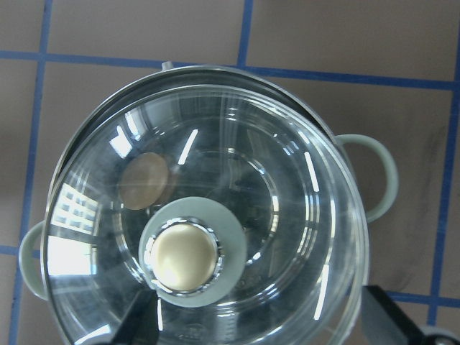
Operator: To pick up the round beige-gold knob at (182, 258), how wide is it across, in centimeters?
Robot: 4.0 cm
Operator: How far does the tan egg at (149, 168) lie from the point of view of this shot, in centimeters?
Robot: 27.5 cm
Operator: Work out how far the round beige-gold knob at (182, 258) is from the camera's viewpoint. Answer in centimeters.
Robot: 19.8 cm
